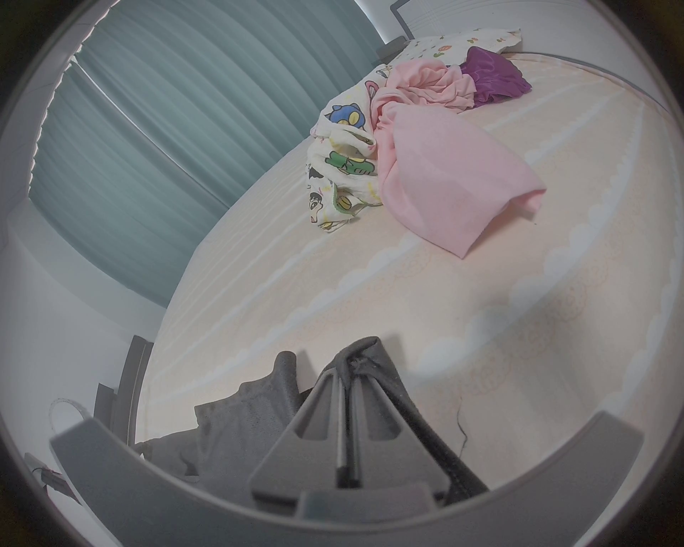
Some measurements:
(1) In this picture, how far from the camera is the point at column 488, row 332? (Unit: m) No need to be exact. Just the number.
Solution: 0.07
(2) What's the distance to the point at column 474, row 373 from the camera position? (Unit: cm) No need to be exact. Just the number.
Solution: 7
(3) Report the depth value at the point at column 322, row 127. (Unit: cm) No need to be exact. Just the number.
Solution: 15
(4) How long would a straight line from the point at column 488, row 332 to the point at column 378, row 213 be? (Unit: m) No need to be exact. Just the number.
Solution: 0.13
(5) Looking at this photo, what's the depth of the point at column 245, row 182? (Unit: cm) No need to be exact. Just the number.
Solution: 122
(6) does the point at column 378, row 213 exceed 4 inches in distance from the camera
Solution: Yep
